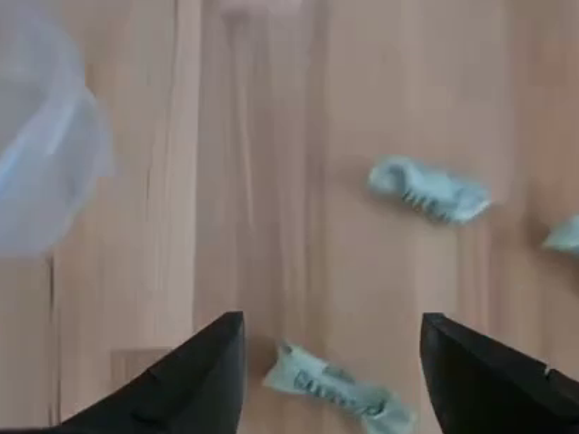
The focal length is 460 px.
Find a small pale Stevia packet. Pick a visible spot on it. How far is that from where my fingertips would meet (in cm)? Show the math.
Where the fingertips would meet: at (340, 329), depth ≈ 10.9 cm
Small pale Stevia packet: at (302, 375), depth ≈ 17.1 cm
Forward = object depth − fingertip depth = 17.1 − 10.9 = 6.2 cm
Right of the fingertips ≈ -0.8 cm
Down from the fingertips ≈ 2.8 cm
Total distance = √(forward² + right² + down²) = √(6.2² + (-0.8)² + 2.8²) = 6.8 cm
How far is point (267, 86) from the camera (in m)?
0.19
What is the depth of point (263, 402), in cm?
17.4
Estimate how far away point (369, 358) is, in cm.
17.7
